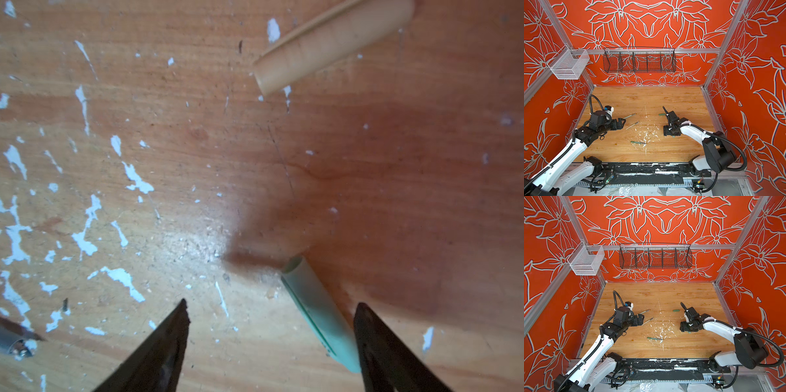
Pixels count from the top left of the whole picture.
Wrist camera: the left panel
Of the light green cap at (x=319, y=315) and the tan cap at (x=332, y=44), the one closer to the gripper's fingertips is the light green cap.
